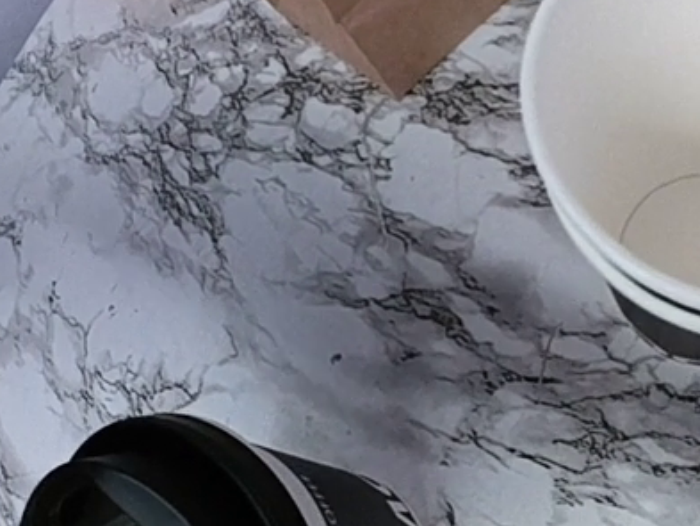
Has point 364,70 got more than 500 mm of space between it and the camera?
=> Nope.
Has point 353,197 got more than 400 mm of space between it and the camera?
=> Nope.
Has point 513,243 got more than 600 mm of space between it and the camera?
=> Nope.
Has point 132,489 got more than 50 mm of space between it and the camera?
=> Yep.
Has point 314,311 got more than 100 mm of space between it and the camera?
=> Yep.
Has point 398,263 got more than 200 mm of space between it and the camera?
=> Yep.
